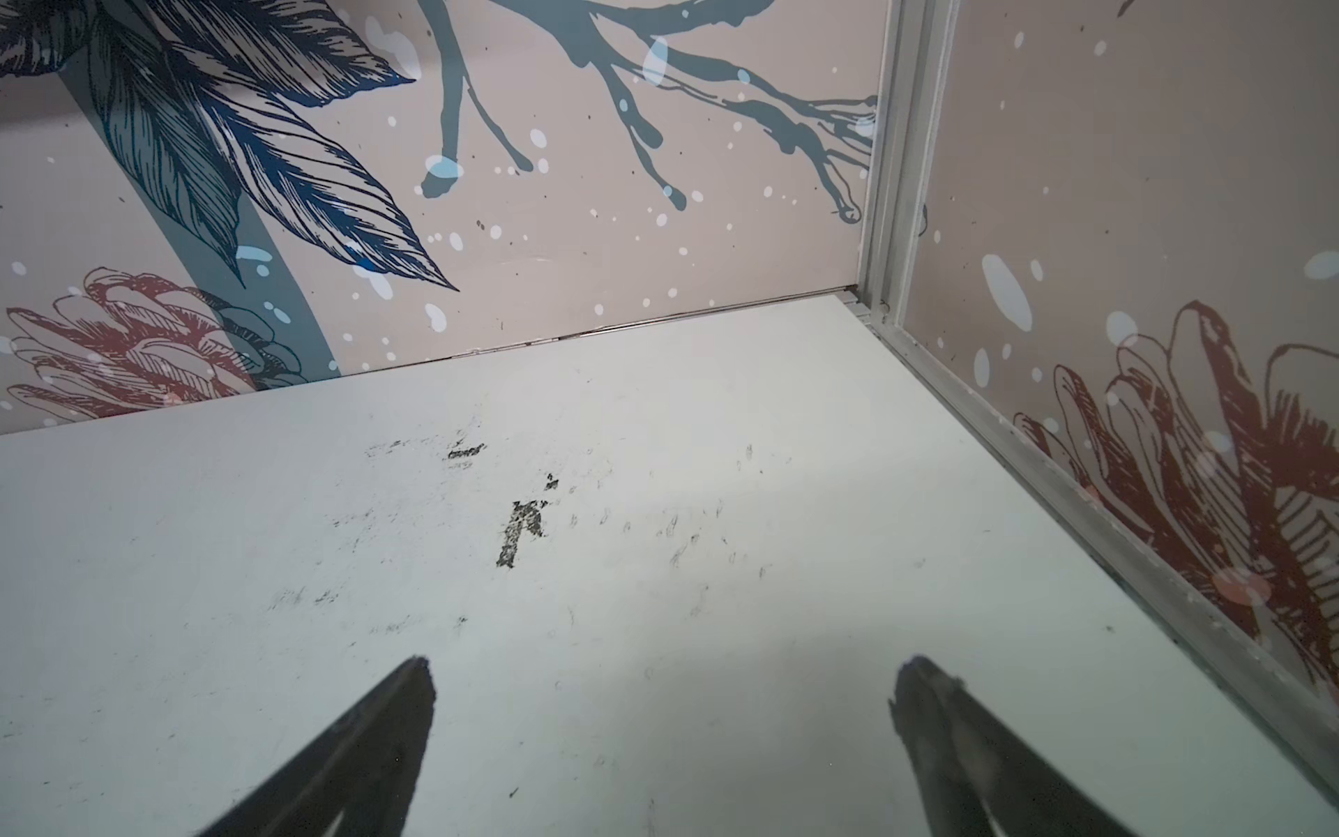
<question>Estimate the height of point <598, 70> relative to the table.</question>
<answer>about 192 mm</answer>
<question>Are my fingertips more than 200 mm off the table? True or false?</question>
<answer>false</answer>
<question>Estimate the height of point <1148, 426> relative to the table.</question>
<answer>about 15 mm</answer>
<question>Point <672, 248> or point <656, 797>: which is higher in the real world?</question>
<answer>point <672, 248></answer>
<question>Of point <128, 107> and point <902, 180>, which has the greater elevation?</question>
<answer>point <128, 107></answer>
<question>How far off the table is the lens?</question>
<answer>about 204 mm</answer>
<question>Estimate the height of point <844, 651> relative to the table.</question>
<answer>about 0 mm</answer>
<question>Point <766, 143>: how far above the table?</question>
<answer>about 124 mm</answer>
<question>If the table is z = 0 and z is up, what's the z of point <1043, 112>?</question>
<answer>about 145 mm</answer>
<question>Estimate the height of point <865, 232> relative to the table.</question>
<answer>about 37 mm</answer>
